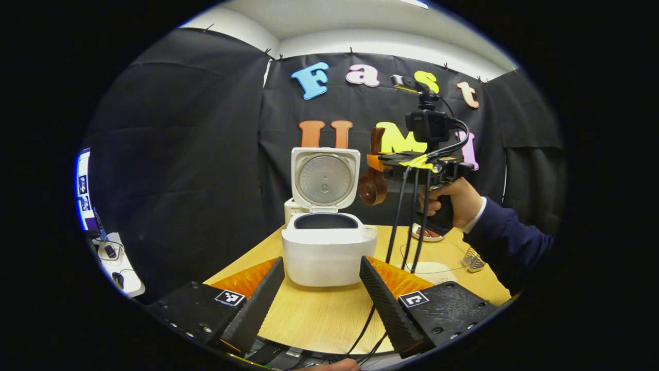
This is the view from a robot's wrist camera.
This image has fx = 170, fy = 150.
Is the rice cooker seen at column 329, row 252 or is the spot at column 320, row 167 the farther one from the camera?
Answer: The spot at column 320, row 167 is further.
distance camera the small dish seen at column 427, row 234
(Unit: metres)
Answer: That's 0.671 metres.
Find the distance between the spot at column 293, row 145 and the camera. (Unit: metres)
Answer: Approximately 0.965 metres.
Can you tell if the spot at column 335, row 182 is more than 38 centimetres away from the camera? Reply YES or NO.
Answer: YES
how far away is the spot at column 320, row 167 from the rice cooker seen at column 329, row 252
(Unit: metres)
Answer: That's roughly 0.324 metres.
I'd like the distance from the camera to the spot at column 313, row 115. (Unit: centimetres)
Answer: 94.2 centimetres from the camera.
